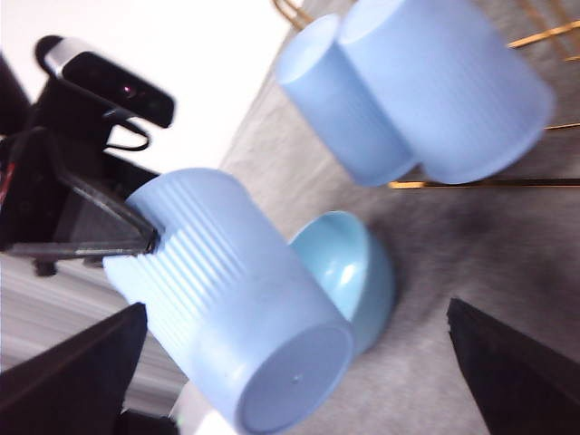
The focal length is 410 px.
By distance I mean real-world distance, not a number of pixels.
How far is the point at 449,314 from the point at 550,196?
0.543 feet

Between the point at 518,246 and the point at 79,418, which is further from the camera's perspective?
the point at 518,246

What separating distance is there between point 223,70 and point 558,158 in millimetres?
722

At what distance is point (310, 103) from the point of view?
272 millimetres

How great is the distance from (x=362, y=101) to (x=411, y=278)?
134 millimetres

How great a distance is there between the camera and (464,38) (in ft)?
0.651

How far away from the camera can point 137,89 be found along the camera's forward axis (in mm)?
255

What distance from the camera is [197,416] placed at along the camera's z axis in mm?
462

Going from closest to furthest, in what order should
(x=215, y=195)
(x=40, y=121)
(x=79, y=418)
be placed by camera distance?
(x=79, y=418)
(x=215, y=195)
(x=40, y=121)

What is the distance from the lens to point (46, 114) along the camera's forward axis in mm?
227

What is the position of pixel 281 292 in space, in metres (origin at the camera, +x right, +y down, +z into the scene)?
(-0.007, 0.031, 0.169)

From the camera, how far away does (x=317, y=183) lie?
0.485 meters

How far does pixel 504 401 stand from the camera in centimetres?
9.4

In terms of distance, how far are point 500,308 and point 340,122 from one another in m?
0.152

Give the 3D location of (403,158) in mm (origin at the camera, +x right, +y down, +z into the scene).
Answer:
(76, -42, 293)

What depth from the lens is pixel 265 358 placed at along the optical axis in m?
0.153

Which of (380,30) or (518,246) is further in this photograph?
(518,246)

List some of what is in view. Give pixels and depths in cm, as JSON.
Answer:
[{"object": "cup", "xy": [227, 289], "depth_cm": 16.8}, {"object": "bowl", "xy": [349, 272], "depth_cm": 34.1}]
